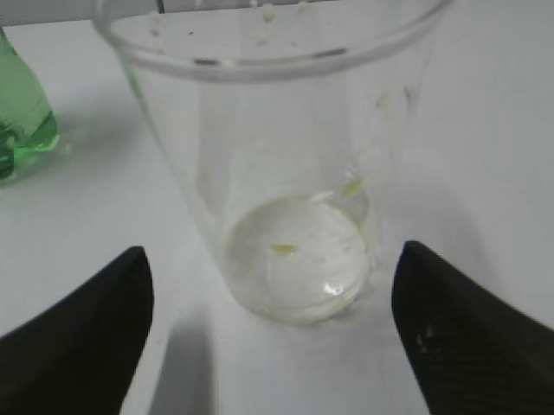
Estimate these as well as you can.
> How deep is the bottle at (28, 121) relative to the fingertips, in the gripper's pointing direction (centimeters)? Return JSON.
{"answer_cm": 8.7}
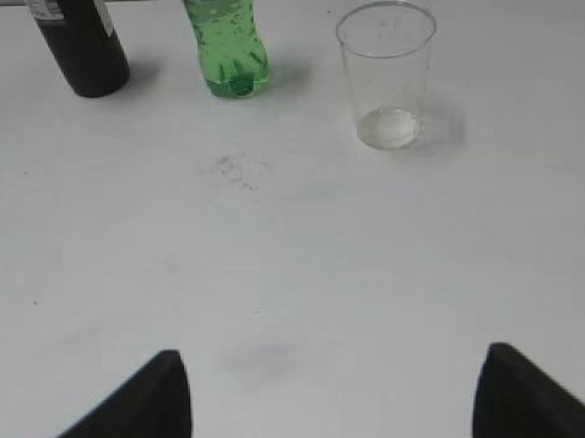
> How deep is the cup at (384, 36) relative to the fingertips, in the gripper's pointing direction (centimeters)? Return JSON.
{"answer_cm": 40.5}
